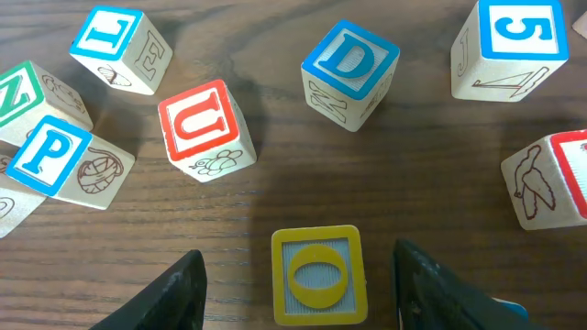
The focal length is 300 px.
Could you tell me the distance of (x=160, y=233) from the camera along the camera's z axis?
5.44 inches

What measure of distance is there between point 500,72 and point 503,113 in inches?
1.03

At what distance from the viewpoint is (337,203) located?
132mm

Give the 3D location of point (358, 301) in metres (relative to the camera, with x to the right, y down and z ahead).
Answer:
(0.021, 0.043, 0.092)

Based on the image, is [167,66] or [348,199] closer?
[348,199]

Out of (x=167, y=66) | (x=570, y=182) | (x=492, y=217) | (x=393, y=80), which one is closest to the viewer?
(x=570, y=182)

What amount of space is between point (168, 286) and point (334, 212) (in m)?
0.078

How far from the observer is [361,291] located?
0.303ft

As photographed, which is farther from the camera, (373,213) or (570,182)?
(373,213)

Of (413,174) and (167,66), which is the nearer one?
(413,174)

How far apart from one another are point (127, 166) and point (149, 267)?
0.167 feet

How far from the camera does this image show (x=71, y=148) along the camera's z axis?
4.86 inches

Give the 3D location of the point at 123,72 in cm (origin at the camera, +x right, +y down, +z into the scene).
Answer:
(-8.2, -4.4, 14.5)

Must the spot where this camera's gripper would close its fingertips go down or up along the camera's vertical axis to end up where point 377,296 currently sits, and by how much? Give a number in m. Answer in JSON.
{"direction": "down", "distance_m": 0.018}

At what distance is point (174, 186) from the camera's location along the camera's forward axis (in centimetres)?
14.5

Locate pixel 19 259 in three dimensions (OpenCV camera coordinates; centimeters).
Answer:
(-13.1, 4.7, 14.3)

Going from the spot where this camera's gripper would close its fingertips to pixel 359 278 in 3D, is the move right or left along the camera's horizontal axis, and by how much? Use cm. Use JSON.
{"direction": "right", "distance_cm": 2.2}

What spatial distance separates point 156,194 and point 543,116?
0.183 m

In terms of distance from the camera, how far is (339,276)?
0.094 m

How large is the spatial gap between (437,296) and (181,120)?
0.349 feet

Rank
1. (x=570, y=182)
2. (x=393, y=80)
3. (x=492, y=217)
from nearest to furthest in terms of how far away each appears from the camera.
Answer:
(x=570, y=182), (x=492, y=217), (x=393, y=80)

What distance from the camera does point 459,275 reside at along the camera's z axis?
0.383ft

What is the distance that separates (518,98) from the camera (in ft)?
0.433

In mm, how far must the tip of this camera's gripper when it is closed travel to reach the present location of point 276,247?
10

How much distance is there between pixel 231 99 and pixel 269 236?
62mm

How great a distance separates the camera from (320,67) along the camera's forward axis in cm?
12.0

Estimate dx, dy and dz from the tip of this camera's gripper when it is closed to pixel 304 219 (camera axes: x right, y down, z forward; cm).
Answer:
(0.7, -1.0, 3.7)
